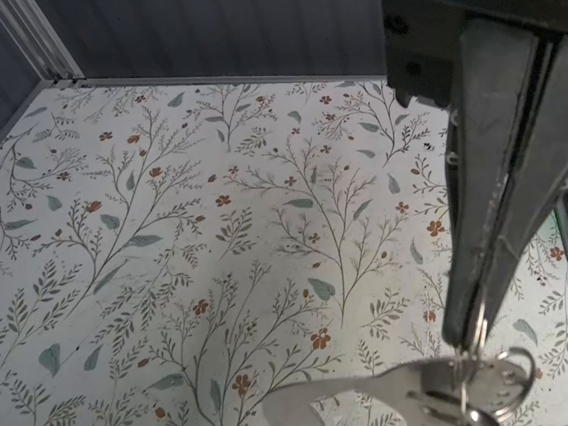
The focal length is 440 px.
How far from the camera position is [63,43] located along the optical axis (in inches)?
31.61

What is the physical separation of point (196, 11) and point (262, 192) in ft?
1.027

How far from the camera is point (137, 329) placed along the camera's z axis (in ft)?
1.556

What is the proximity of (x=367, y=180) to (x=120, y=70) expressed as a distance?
0.500 meters

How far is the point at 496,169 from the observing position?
0.101 meters

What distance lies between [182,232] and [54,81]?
0.415 meters

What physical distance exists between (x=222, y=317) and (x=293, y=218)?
0.123m

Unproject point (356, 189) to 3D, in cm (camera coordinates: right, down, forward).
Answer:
(8.7, -2.5, 51.3)

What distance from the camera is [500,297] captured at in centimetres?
9.8

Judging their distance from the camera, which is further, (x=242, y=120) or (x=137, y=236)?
(x=242, y=120)

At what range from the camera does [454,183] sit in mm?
145

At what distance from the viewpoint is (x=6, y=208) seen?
24.33 inches

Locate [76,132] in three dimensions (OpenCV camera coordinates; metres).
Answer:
(-0.262, -0.101, 0.685)

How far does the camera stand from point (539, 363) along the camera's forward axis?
1.130ft

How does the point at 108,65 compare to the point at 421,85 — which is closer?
the point at 421,85

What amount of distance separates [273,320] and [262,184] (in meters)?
0.171

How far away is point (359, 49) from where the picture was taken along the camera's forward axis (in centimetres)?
67.9

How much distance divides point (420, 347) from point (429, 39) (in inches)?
12.48

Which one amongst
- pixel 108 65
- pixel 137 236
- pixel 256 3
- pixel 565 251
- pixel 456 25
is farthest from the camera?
pixel 108 65

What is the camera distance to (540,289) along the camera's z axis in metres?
0.382

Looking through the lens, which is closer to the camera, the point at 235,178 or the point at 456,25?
the point at 456,25

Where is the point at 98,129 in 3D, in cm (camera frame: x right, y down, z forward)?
(-23.5, -10.5, 67.9)

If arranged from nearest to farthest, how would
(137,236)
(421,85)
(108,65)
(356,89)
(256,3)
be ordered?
(421,85)
(137,236)
(356,89)
(256,3)
(108,65)
